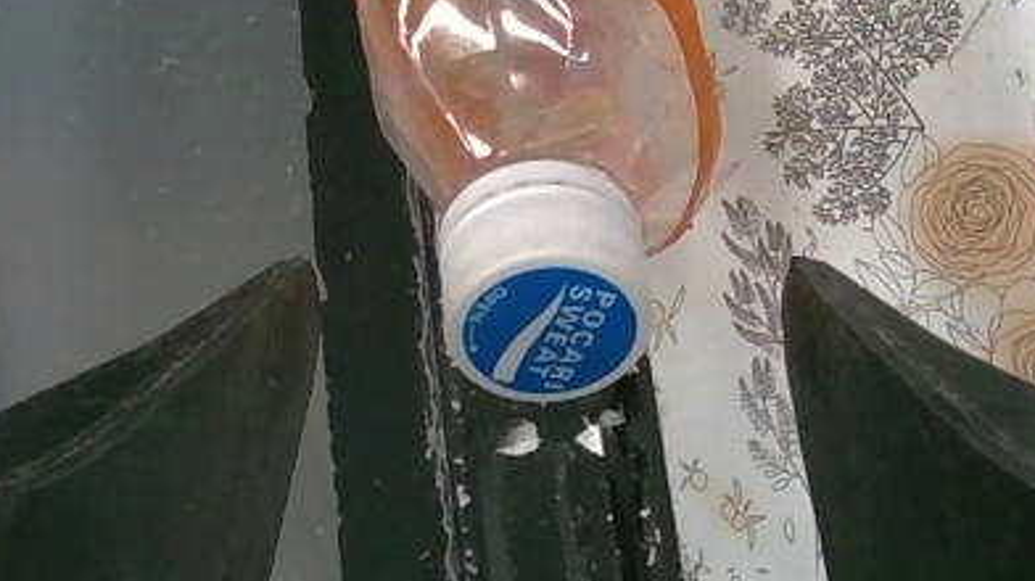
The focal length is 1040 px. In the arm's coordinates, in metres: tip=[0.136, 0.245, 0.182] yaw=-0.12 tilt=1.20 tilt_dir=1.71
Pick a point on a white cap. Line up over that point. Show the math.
White cap: at (539, 241)
Where the gripper would land: (551, 282)
Gap right in the picture ≈ 0.004 m
Gap up in the picture ≈ 0.005 m
Picture right, in the arm's axes = (cos(yaw), sin(yaw)) = (cos(-0.12), sin(-0.12)) = (0.993, -0.120)
Picture up, in the arm's axes = (-sin(yaw), cos(yaw)) = (0.120, 0.993)
Move = gap right × picture right + gap up × picture up = 0.004 × (0.993, -0.120) + 0.005 × (0.120, 0.993) = (0.005, 0.004) m
Goal = tip + move = (0.136, 0.245) + (0.005, 0.004) = (0.141, 0.249) m
Distance to move = √(0.005² + 0.004²) = 0.006 m
Already lined up (within 0.02 m)? 0.006 < 0.02, so yes
